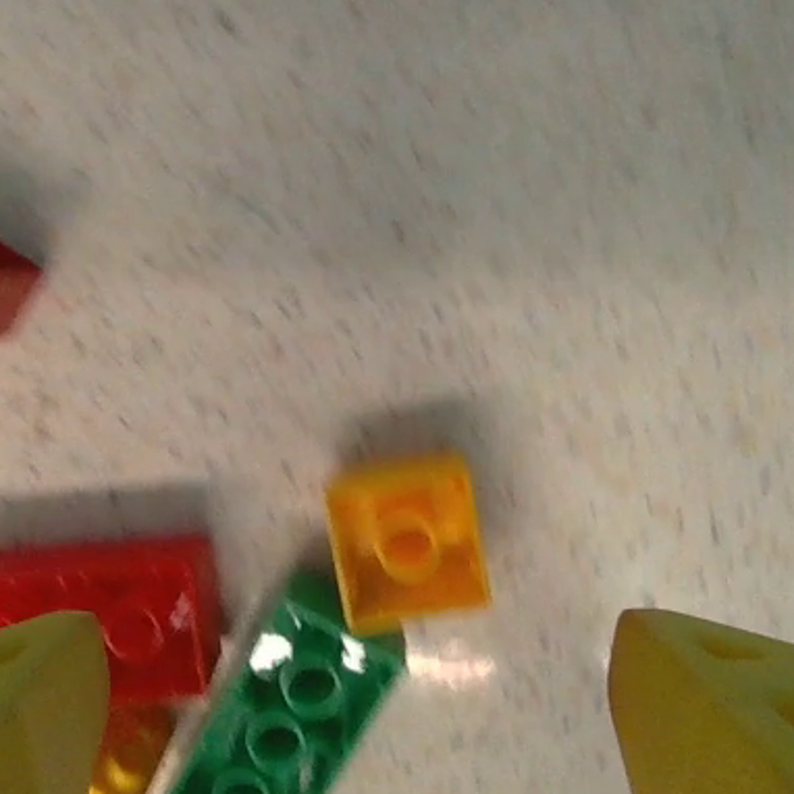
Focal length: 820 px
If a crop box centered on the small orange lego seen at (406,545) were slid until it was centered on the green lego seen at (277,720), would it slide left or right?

left

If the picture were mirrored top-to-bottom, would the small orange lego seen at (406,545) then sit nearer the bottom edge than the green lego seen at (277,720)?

yes

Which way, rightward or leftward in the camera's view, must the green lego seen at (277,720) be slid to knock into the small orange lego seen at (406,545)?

rightward

